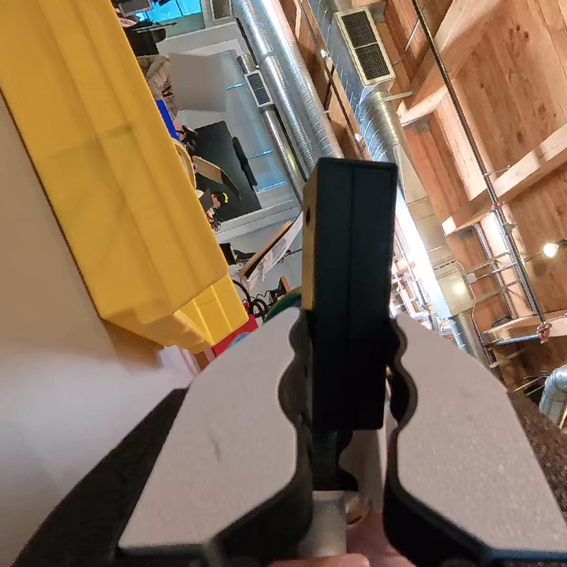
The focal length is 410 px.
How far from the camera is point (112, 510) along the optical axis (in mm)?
67

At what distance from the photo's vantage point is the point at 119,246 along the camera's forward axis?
0.35 metres

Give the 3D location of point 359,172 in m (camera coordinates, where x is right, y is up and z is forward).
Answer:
(0.023, 0.029, 0.124)

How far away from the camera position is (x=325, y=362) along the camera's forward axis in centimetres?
12.9

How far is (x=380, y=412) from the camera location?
0.13m

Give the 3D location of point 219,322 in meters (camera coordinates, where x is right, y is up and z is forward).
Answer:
(-0.073, -0.057, 0.529)

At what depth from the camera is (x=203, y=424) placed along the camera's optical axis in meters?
0.08

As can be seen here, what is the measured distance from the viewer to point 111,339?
1.114ft

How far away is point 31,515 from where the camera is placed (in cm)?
15.5

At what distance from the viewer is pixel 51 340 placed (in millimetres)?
244

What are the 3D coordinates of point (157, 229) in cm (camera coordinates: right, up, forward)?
(-9.2, 3.4, 35.0)

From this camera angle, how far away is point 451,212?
465.1 centimetres
